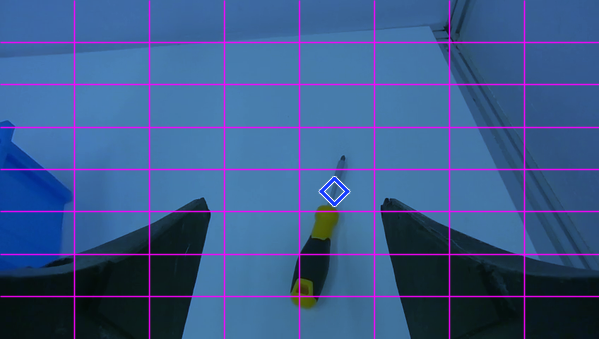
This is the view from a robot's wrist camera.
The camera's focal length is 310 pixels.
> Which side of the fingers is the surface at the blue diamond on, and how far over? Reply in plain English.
The lateral shift required before the jaws line up with the surface at the blue diamond is 4.6 cm right.
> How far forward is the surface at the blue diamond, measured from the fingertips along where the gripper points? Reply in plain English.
In the gripper's forward direction, the gap from the tips to the surface at the blue diamond measures 13.3 cm.
